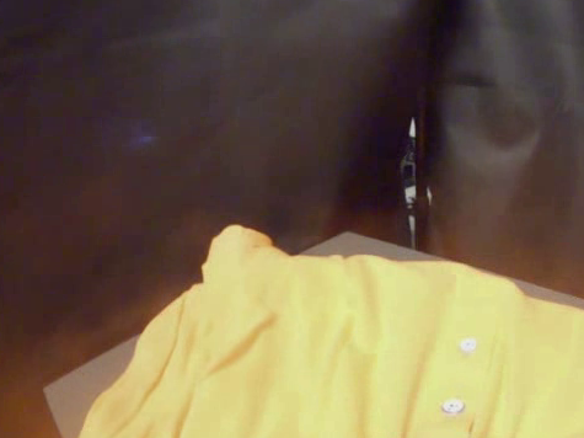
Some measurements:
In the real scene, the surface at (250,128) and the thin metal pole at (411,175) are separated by 0.217 metres, point to point.
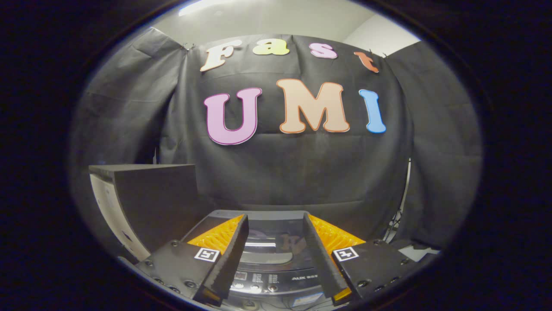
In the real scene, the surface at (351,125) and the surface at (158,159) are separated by 1.024 metres, point to point.
